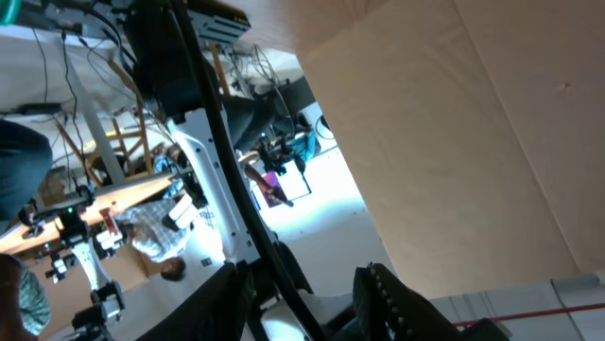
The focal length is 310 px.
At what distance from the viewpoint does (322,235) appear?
3.631 meters

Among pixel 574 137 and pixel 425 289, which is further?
pixel 425 289

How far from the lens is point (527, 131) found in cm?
68.5

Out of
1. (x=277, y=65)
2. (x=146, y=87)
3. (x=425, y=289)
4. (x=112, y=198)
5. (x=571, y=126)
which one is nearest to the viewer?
(x=146, y=87)

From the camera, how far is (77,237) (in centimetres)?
118.6

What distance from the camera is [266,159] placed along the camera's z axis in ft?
8.406

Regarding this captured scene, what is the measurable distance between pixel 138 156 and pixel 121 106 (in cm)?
47.0

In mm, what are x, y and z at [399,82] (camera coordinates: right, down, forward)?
(244, -227, 791)

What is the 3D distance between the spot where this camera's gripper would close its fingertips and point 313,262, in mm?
3773

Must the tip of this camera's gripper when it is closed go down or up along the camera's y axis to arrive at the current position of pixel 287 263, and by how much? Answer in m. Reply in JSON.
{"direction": "down", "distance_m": 0.086}

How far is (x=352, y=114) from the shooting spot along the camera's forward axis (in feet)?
2.834

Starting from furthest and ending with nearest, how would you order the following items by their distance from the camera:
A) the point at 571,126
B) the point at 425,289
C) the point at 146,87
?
the point at 425,289, the point at 571,126, the point at 146,87

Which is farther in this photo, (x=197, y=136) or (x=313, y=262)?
(x=313, y=262)

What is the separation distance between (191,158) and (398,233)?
682 millimetres

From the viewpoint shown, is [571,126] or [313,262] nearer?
[571,126]

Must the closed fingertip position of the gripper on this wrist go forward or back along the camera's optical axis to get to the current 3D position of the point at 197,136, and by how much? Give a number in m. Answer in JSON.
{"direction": "forward", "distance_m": 0.249}

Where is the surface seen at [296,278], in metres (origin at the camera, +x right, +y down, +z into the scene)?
(-0.011, 0.138, 0.392)

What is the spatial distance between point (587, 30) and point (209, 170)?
77.8 cm

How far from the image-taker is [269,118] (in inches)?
78.69

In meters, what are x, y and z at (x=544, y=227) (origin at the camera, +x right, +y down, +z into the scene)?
(0.554, 0.131, 0.704)

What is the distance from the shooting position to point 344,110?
872 millimetres

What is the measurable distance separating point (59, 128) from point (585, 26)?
278.2cm

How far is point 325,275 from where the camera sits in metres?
3.664

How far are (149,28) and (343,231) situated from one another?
335.9 cm

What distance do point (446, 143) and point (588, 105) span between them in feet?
0.913

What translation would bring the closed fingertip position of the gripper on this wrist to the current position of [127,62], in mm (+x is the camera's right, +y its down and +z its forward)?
(-203, -157, 254)

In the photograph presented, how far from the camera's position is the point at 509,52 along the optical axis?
67.6 centimetres
